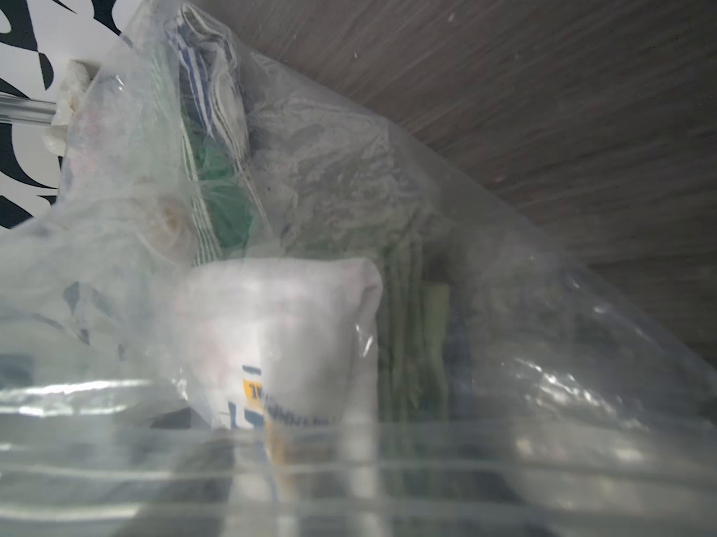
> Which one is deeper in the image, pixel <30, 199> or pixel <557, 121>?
pixel <30, 199>
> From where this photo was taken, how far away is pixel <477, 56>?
11.0 centimetres
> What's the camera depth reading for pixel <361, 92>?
14.8 centimetres
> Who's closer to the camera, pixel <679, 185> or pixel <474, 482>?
pixel <679, 185>
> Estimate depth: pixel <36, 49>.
45.1 centimetres
